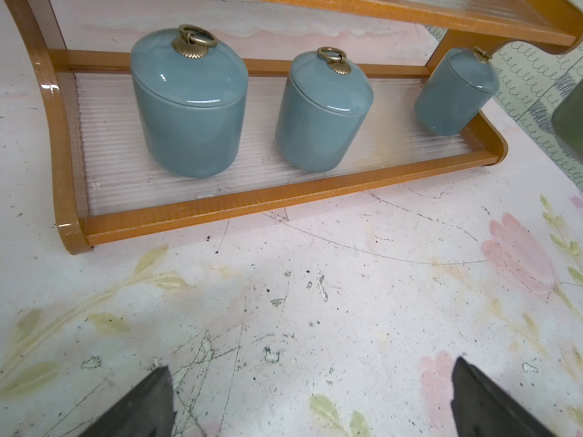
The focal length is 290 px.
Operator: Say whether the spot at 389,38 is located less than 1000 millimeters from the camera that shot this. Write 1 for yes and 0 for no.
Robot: 1
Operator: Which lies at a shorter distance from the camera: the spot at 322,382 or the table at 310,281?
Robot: The spot at 322,382.
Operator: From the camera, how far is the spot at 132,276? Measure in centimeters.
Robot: 21.9 centimeters.
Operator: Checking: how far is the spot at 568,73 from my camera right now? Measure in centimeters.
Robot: 48.2 centimeters.
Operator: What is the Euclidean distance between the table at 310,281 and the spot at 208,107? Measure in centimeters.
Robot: 14.9 centimeters.
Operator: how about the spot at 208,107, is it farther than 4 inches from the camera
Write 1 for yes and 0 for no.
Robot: 1
